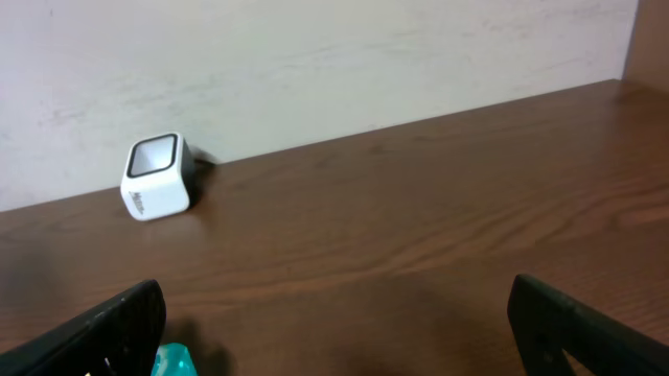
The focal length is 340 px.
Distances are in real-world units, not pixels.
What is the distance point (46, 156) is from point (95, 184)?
0.283 feet

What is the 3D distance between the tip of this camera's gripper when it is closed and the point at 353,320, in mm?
199

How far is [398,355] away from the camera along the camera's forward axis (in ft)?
0.803

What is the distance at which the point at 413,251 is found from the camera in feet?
1.086

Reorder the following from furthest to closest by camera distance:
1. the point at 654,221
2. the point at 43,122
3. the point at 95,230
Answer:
the point at 43,122 > the point at 95,230 > the point at 654,221

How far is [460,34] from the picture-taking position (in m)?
0.535

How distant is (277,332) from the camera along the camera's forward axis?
283mm

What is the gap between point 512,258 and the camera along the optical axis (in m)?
0.299

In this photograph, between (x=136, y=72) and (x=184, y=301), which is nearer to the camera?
(x=184, y=301)

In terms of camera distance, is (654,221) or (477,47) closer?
(654,221)

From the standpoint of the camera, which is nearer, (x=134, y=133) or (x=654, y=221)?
(x=654, y=221)

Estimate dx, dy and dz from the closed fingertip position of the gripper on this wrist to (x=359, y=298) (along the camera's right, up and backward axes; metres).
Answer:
(0.024, -0.063, -0.201)

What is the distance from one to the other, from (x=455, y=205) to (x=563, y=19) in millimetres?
401

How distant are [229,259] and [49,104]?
17.11 inches

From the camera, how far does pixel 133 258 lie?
41.9 cm

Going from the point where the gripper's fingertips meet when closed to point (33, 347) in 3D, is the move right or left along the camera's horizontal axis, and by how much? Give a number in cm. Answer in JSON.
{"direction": "left", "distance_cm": 5.3}

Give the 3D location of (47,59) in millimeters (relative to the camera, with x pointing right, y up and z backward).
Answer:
(-430, 193, -509)

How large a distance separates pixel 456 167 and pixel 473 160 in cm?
2.8

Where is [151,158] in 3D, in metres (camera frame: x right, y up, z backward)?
(-0.277, 0.044, -0.519)

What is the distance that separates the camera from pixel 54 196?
625 mm

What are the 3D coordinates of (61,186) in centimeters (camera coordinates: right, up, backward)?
(-49.5, 0.0, -61.5)

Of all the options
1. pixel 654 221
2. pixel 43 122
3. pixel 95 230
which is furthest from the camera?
pixel 43 122

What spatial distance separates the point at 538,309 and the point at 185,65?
57.0 centimetres

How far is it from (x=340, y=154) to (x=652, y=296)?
0.395m

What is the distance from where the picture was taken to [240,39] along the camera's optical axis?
20.27 inches

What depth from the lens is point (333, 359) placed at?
0.252m

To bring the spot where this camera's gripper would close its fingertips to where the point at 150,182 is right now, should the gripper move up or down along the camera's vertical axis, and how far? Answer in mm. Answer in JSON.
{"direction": "up", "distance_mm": 41}
